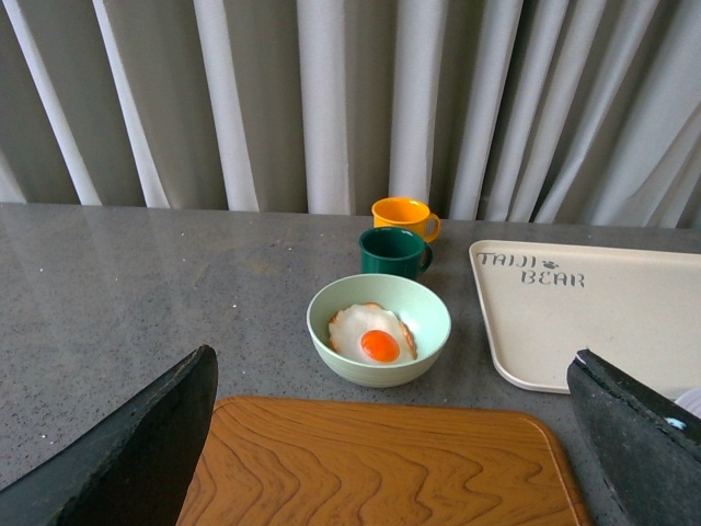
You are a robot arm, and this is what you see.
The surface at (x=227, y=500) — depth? approximately 28.8 cm
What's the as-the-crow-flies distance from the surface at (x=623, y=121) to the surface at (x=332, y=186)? approximately 41.9 cm
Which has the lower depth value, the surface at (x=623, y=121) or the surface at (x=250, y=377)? the surface at (x=250, y=377)
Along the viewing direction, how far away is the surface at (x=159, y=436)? approximately 7.5 cm
